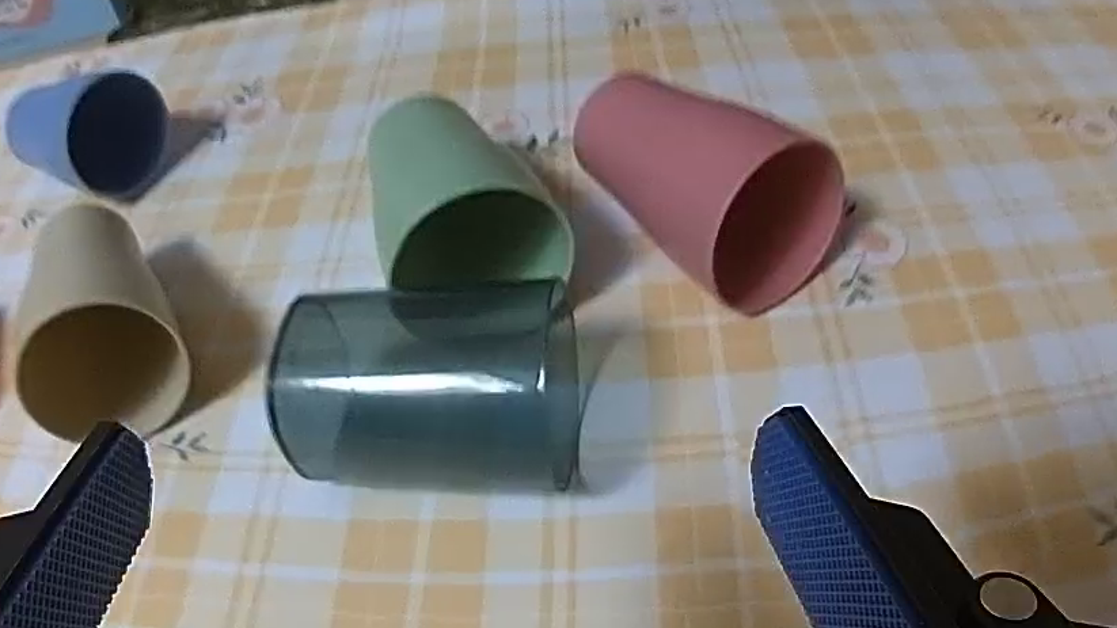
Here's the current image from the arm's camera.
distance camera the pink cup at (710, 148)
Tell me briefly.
Approximately 290 mm.

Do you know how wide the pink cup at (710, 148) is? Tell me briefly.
Something like 62 mm.

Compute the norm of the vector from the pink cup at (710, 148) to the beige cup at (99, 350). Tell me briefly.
I'd say 269 mm.

